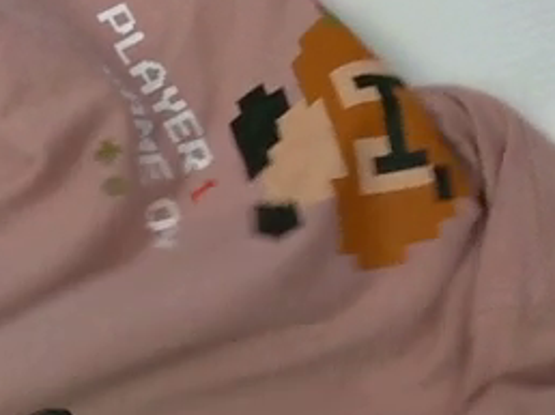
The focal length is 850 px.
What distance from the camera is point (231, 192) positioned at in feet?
1.096

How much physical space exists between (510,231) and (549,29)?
85 millimetres

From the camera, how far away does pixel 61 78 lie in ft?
1.131

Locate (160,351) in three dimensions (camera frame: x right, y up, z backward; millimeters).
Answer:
(-43, -54, -318)

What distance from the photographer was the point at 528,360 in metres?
0.296

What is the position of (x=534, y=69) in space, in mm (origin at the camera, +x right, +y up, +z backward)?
(101, 53, -335)

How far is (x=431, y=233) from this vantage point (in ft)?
1.024

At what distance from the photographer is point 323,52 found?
33.9cm

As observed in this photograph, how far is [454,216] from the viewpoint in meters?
0.312

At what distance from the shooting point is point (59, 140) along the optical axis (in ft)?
1.103

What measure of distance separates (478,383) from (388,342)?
37 mm

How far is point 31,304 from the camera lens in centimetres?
33.3

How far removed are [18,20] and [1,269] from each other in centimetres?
9.9

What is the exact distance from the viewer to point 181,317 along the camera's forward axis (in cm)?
31.6

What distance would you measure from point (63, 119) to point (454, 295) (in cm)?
16.3

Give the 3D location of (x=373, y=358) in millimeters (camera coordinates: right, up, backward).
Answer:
(36, -57, -316)

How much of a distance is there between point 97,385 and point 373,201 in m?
0.125

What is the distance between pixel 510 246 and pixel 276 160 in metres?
0.095
